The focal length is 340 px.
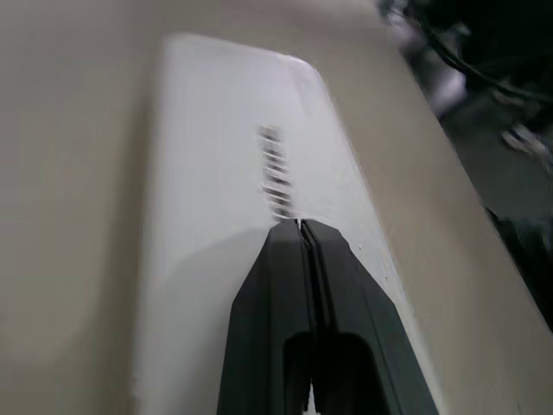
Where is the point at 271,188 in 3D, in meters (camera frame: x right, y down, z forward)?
(-0.001, -0.007, 0.112)

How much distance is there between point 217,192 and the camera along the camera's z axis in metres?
0.105

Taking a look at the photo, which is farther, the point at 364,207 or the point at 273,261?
the point at 364,207

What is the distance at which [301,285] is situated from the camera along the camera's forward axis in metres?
0.066

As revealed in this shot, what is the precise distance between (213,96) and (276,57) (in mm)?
42

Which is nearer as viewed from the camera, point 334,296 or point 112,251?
point 334,296

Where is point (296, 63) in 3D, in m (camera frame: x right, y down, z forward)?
(0.010, -0.068, 0.157)

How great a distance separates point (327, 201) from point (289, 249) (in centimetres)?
4.7

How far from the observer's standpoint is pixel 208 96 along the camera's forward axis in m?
0.131

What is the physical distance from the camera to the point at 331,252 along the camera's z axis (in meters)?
0.073

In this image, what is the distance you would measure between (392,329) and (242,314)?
0.028 meters

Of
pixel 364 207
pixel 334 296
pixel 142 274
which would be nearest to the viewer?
pixel 334 296

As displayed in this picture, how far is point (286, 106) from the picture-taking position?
0.458 ft

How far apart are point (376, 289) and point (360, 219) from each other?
5.3 centimetres

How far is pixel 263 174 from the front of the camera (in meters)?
0.114

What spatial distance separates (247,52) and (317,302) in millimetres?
125

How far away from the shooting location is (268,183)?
0.369ft

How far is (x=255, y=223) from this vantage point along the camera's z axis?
103 millimetres

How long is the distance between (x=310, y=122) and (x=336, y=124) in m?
0.013

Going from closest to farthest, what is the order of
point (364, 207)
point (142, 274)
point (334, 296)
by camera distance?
point (334, 296) < point (142, 274) < point (364, 207)

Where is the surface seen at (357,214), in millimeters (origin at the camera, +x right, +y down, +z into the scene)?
(29, 2, 120)

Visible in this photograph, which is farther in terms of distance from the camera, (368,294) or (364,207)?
(364,207)

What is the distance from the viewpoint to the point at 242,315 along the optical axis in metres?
0.064
